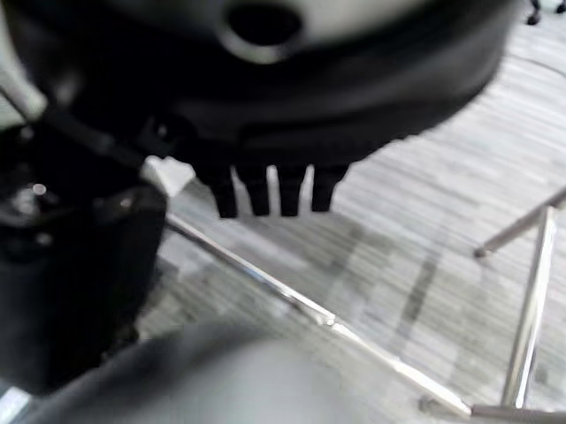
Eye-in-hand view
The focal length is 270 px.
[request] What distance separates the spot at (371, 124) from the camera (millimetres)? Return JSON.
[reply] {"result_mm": 61}
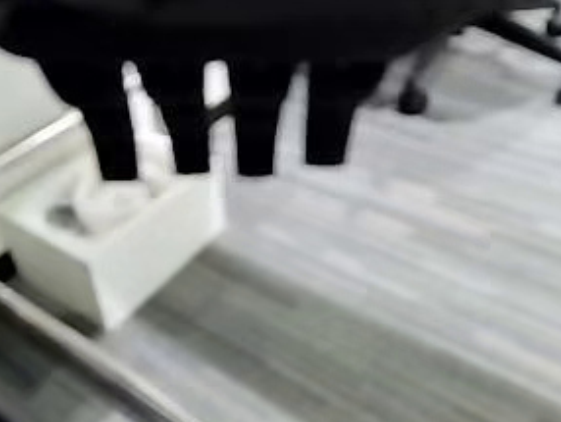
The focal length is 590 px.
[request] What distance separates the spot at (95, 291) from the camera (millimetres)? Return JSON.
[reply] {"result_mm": 715}
